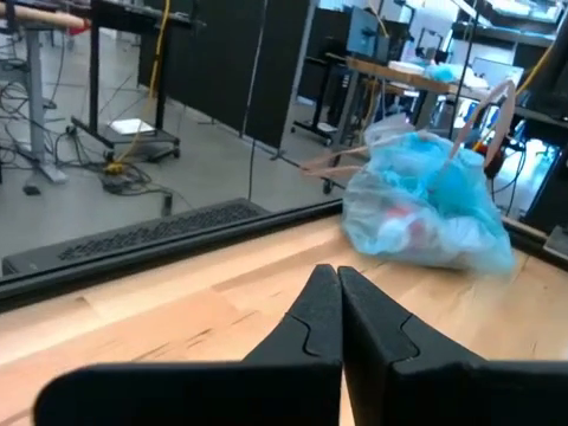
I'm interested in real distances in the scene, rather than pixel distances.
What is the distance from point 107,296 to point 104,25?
2.587 metres

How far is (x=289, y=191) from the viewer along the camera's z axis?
9.589ft

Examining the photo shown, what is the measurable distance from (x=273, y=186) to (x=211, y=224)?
6.693 ft

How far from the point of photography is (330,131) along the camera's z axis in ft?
14.872

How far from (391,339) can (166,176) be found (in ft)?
8.917

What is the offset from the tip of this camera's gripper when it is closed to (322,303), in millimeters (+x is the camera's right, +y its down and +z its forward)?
(-8, -2, -31)

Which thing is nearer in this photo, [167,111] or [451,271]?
[451,271]

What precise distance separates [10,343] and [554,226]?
2.755ft

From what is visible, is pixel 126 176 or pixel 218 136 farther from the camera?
pixel 218 136

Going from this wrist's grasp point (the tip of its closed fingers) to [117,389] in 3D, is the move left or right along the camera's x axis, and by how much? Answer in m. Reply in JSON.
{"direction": "left", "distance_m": 0.031}

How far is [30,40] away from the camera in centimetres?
204.7

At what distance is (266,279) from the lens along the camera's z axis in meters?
0.423

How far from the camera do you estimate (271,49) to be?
3442 millimetres

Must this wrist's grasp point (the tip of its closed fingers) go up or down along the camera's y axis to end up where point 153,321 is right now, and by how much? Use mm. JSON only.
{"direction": "down", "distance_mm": 73}

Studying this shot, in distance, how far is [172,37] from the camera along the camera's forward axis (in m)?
2.933

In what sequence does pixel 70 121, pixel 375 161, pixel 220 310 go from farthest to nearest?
pixel 70 121, pixel 375 161, pixel 220 310

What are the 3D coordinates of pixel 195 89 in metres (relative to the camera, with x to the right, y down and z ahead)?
(-0.923, -1.302, 4.102)

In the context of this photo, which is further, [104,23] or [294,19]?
[294,19]

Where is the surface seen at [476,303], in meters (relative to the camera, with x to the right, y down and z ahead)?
(0.243, 0.115, 0.469)

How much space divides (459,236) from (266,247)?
264mm

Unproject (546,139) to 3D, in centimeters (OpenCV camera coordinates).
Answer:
(68.2, -19.3, 95.6)

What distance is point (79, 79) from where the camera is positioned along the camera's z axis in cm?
384.6

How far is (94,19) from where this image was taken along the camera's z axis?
2.383 meters

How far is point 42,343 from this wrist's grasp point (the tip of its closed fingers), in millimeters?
277

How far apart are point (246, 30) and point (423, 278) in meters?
3.555

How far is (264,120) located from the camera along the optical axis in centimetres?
368.9

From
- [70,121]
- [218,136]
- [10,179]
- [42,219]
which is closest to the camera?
[42,219]
